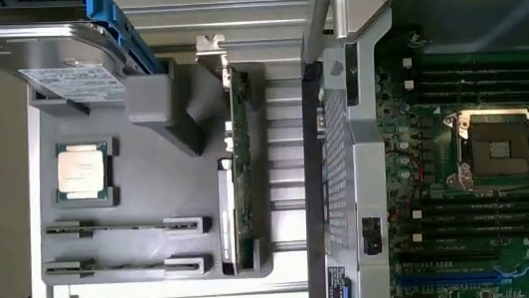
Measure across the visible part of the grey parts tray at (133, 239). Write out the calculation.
True span ≈ 21.8 cm
Edges: (40, 180), (267, 169)
Span in the image = √((267 - 40)² + (180 - 169)²) = 227 px
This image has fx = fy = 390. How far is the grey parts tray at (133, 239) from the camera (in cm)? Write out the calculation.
Distance from the camera = focal length · true span / span in the image = 390 · 21.8 / 227 = 37.5 cm
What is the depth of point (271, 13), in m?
0.389
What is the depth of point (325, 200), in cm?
34.4
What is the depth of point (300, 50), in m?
0.386
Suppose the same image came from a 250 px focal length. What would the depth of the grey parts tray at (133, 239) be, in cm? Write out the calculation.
Distance from the camera = focal length · true span / span in the image = 250 · 21.8 / 227 = 24.0 cm
